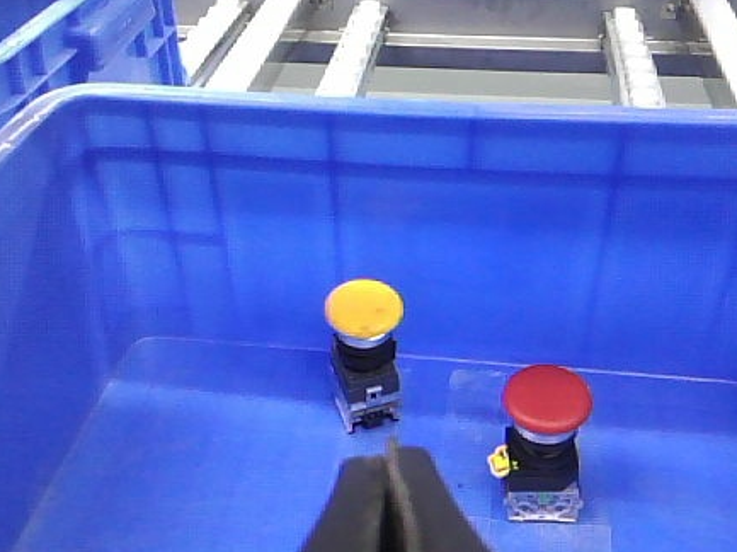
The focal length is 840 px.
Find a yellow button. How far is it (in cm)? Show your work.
Pixel: (363, 307)
Edges: (325, 309), (402, 309)
Size in pixels = 402 - 325 = 77 px
True size: about 3.8 cm
Distance from the camera = focal length * true size / size in pixels = 840 * 3.8 / 77 = 41.5 cm
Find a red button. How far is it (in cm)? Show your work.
Pixel: (548, 399)
Edges: (502, 399), (591, 399)
Size in pixels = 591 - 502 = 89 px
True size: about 3.8 cm
Distance from the camera = focal length * true size / size in pixels = 840 * 3.8 / 89 = 35.9 cm
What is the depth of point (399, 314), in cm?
41.0
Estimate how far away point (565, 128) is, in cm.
39.1
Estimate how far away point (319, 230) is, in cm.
44.7
